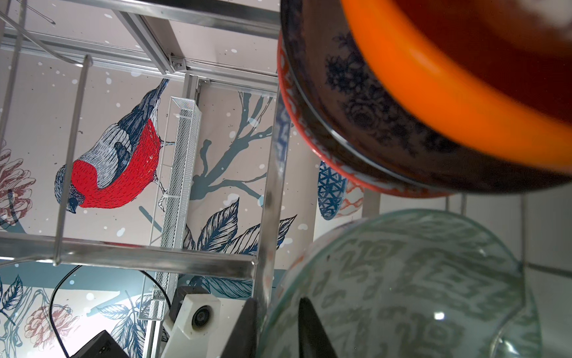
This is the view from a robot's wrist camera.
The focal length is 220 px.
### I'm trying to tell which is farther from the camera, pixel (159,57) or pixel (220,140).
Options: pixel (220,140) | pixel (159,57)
pixel (220,140)

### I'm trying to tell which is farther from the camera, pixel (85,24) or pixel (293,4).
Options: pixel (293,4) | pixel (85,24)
pixel (85,24)

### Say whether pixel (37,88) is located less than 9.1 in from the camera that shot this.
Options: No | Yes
No

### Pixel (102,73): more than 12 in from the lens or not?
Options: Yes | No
Yes

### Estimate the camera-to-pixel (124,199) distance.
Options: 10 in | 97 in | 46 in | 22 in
22 in

